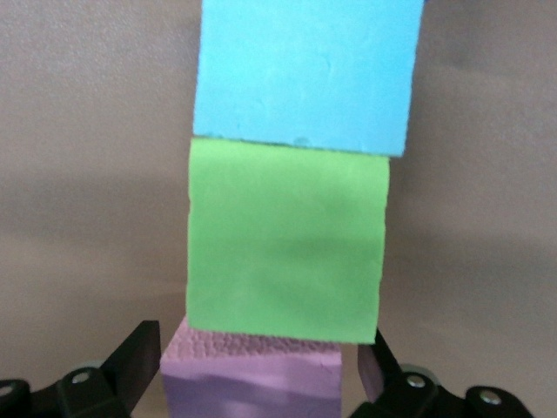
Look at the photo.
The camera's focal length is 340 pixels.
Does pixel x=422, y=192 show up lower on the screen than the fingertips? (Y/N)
N
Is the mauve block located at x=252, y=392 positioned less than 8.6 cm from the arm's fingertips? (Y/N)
Y
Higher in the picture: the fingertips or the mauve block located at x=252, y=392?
the fingertips
